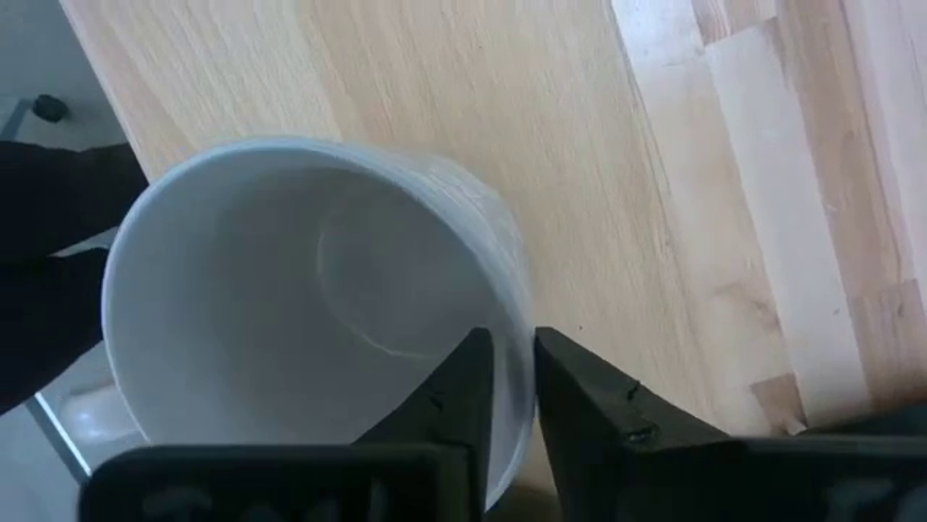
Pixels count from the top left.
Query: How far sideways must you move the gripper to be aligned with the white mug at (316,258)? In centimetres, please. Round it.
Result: Left by 7 centimetres
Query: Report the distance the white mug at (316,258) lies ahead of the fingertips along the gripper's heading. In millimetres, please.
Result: 71 millimetres
